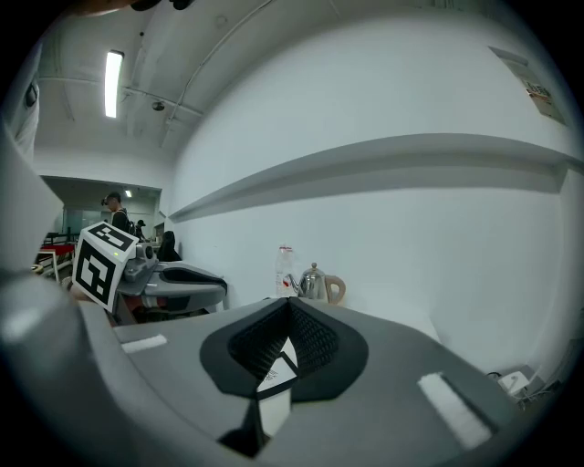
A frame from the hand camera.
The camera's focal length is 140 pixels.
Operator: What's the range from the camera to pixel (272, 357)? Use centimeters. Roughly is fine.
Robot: Approximately 8 cm
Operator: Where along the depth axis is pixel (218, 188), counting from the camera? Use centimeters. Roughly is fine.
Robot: Approximately 101 cm
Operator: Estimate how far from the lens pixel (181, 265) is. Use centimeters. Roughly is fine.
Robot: Approximately 19 cm
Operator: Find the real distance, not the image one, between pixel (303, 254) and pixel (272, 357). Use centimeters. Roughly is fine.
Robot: Approximately 68 cm
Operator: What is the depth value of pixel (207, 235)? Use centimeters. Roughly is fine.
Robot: Approximately 144 cm
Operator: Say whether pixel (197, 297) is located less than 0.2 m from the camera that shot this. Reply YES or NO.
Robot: YES
